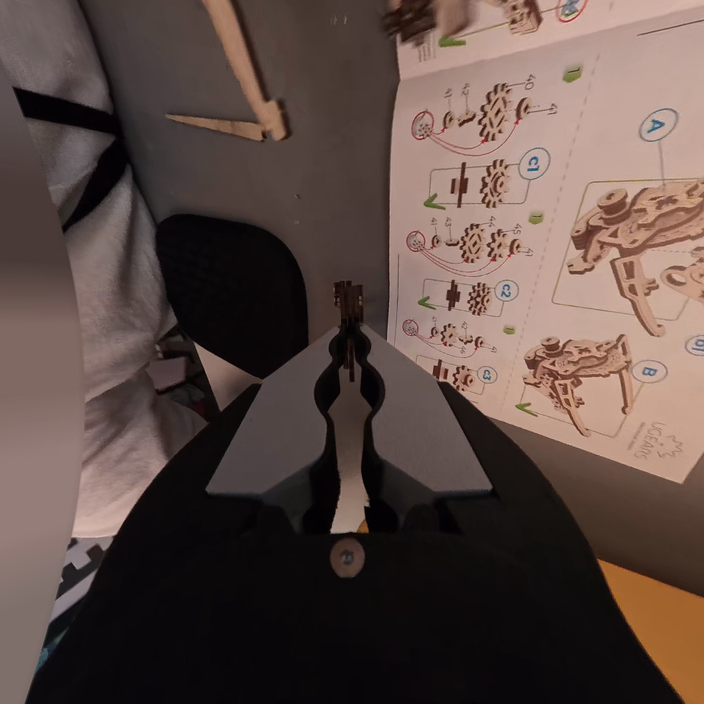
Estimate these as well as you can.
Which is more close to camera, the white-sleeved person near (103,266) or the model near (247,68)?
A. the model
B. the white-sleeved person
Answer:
A.
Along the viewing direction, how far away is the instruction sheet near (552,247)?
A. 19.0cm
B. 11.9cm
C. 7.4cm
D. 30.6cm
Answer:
B.
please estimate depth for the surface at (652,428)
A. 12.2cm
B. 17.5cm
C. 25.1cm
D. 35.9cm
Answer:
A.
